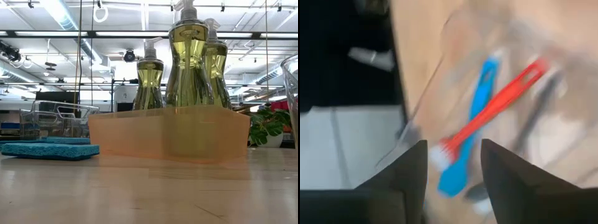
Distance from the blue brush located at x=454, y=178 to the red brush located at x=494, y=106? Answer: 127 mm
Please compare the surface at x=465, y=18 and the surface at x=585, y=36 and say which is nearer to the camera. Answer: the surface at x=585, y=36
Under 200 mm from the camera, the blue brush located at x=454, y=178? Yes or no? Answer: no
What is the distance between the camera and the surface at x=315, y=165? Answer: 2288 mm
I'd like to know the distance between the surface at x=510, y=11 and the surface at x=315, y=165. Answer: 2747 mm
